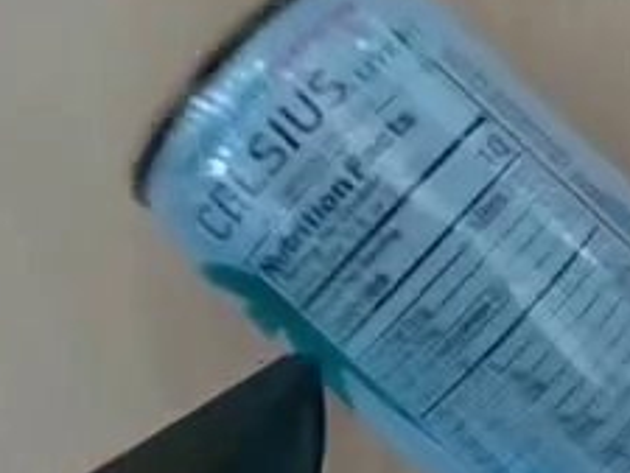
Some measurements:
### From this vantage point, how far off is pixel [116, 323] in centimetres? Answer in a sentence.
It's about 19.6 centimetres away.

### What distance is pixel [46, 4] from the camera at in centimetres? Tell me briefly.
19.3 centimetres or so.

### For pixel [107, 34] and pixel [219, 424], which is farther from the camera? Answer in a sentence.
It would be pixel [107, 34].

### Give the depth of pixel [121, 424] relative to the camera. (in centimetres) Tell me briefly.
Roughly 19.7 centimetres.

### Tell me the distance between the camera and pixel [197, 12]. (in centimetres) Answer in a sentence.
I'd say 18.5 centimetres.

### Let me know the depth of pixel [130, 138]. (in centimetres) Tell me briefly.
Looks like 19.1 centimetres.

